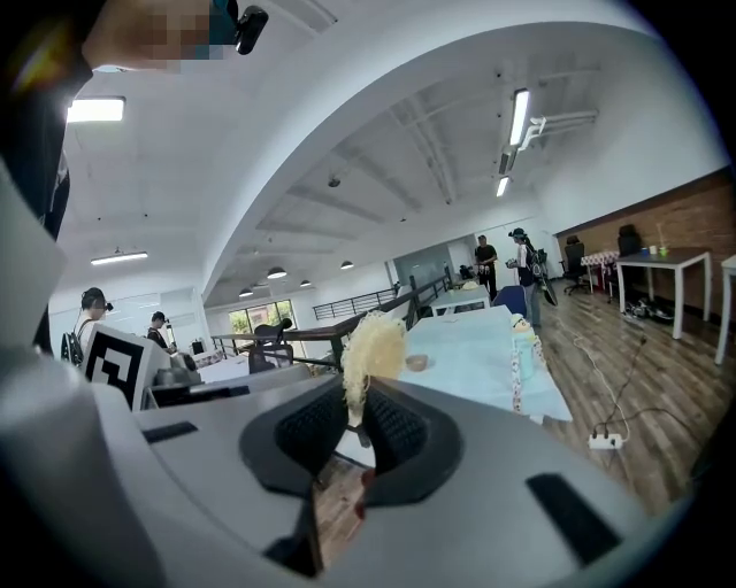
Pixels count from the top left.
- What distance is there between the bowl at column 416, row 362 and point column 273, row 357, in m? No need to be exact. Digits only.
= 0.9
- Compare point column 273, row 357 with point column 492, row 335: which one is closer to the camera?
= point column 492, row 335
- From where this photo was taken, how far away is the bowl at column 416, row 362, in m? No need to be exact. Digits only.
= 0.7
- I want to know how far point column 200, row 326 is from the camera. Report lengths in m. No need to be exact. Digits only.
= 3.4
